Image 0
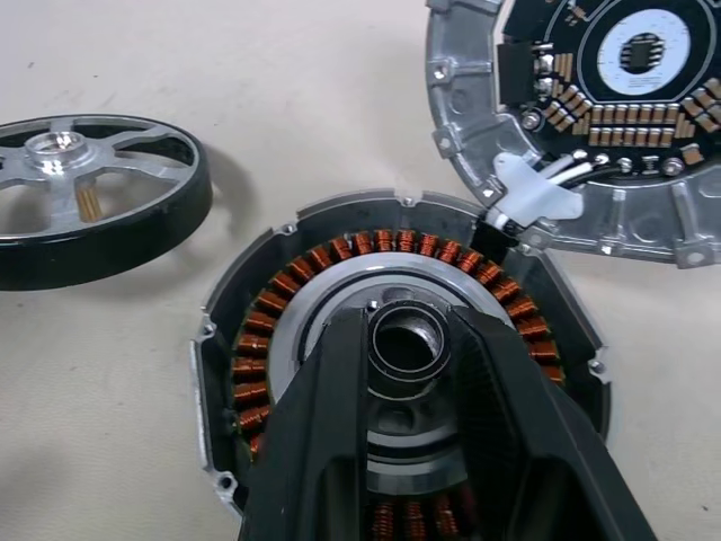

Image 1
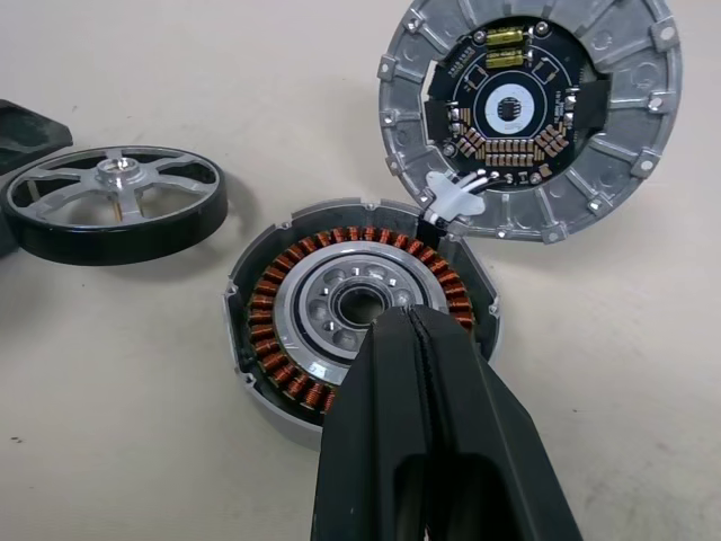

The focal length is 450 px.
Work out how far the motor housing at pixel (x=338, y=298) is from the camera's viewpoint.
About 15.9 cm
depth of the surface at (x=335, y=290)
About 16.0 cm
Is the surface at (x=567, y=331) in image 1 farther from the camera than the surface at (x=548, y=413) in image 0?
Yes
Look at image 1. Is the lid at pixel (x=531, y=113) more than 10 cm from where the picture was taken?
Yes
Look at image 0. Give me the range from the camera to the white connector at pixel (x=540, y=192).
About 11.2 cm
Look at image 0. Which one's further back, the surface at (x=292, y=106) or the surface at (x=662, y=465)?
The surface at (x=292, y=106)
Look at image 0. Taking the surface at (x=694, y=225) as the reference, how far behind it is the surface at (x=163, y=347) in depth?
About 3.1 cm
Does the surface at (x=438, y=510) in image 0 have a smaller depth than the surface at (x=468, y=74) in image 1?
Yes
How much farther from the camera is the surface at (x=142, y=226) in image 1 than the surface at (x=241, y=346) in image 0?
5.4 cm
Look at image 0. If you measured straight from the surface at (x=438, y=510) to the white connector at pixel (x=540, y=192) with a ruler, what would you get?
About 7.8 cm
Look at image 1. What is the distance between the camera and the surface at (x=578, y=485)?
About 14.5 cm
